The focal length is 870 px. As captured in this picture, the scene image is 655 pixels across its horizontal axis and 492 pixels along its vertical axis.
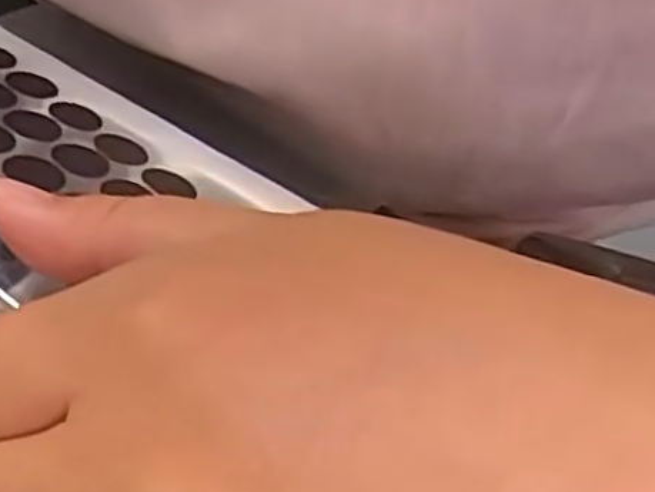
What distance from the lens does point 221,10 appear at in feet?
0.779

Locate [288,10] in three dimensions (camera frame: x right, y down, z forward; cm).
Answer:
(-1.1, -6.1, 23.3)

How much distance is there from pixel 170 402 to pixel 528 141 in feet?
0.550

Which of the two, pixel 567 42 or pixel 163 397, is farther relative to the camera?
pixel 567 42

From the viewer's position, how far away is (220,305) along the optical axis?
0.371 ft

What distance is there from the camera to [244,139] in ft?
0.956

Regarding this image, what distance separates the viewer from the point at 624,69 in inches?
8.82

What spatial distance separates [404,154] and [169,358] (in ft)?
0.528

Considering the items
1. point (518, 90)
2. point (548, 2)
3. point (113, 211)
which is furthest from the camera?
point (518, 90)

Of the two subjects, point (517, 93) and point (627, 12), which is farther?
point (517, 93)

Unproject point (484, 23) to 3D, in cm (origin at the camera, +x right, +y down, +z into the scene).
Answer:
(3.6, -5.2, 21.5)

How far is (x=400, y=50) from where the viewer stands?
22.6 cm

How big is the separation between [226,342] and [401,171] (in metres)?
0.167

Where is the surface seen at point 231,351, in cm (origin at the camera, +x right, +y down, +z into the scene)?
(-1.2, 1.4, 11.1)

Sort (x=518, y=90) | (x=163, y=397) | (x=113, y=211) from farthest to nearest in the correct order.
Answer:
1. (x=518, y=90)
2. (x=113, y=211)
3. (x=163, y=397)

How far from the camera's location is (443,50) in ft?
0.729

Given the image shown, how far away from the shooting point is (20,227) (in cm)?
14.9

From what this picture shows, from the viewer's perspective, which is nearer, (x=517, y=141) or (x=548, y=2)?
(x=548, y=2)

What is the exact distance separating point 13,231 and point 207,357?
0.193 feet

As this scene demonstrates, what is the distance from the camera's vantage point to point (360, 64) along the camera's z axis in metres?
0.233

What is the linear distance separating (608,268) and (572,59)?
0.057 metres

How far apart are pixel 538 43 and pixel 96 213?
120mm

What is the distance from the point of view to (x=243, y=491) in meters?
0.107
